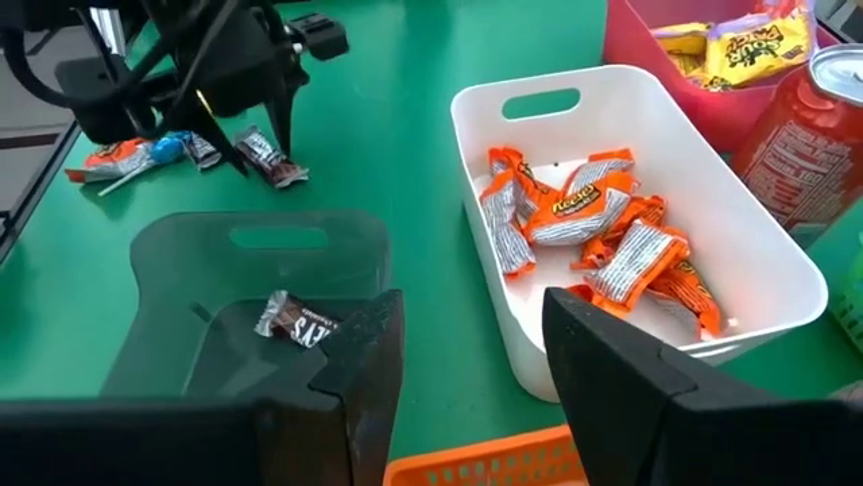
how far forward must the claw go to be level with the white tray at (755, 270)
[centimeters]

10.8 cm

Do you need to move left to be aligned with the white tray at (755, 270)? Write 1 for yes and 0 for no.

0

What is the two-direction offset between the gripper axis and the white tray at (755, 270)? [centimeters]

right 15.7 cm, then down 3.7 cm

